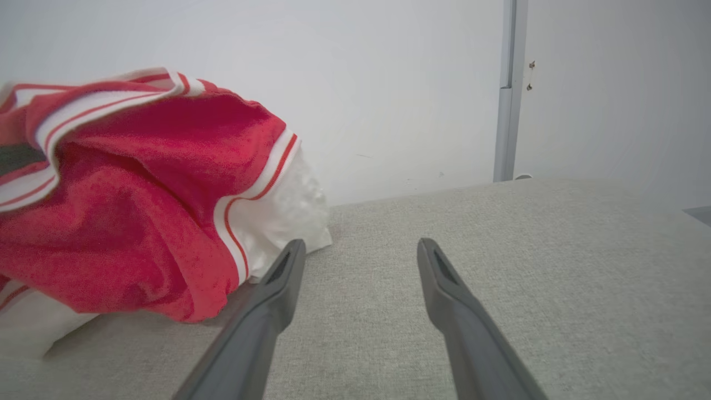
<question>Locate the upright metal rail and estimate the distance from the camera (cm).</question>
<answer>(509, 89), 53cm</answer>
